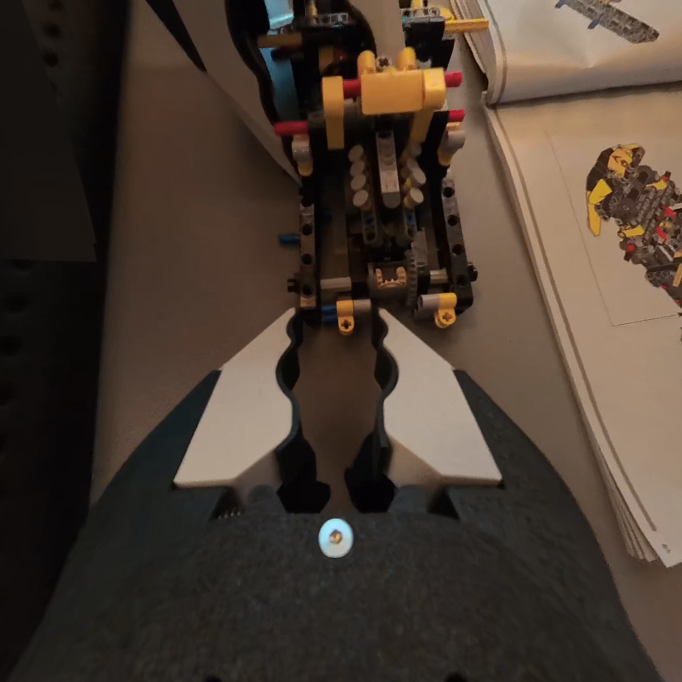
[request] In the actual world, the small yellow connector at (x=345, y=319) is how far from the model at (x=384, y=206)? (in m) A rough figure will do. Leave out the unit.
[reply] 0.05
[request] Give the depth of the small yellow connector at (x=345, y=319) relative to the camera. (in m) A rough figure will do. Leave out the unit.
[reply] 0.14
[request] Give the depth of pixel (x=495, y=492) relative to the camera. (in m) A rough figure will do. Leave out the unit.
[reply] 0.06
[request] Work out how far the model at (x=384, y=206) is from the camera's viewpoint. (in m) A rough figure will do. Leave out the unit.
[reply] 0.13
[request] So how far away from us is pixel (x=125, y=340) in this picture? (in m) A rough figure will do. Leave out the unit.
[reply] 0.16
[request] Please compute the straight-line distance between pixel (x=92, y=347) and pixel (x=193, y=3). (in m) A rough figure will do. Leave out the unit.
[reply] 0.17
